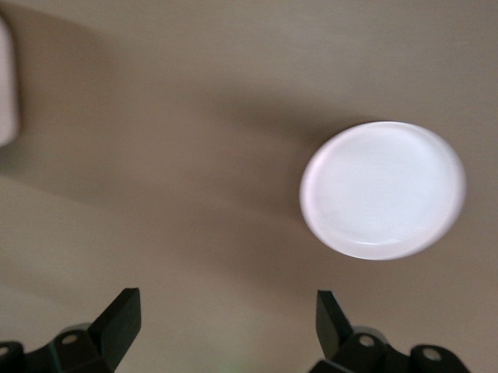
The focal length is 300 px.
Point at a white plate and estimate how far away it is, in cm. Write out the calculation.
Pixel: (383, 186)
Edges: (300, 190), (464, 190)
Size in pixels = 464 - 300 = 164 px
True size: about 20.1 cm
Distance = focal length * true size / size in pixels = 300 * 20.1 / 164 = 36.8 cm
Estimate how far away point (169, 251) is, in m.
0.478
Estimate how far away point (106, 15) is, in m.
0.373
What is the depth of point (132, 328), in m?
0.140
